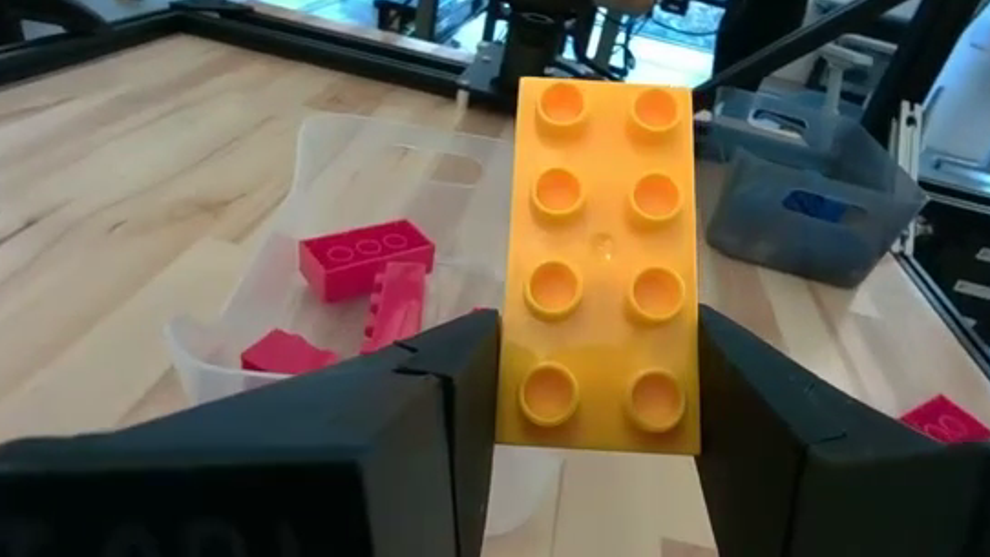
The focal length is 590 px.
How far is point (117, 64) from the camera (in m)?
0.52
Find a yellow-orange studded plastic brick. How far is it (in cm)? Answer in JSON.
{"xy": [600, 349], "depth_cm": 9.3}
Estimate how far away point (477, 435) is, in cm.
8.1
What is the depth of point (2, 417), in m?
0.22
